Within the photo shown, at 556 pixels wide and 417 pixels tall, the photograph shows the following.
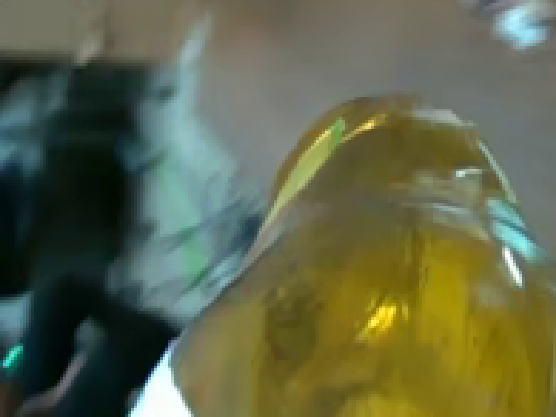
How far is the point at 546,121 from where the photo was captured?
50.0cm

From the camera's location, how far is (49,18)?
95.9 centimetres

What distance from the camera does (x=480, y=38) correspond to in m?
0.55

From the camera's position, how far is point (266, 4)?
2.808 ft

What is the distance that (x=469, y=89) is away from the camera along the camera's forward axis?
56.8 centimetres

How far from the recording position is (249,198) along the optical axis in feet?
2.96

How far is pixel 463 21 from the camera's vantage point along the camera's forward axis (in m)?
0.57
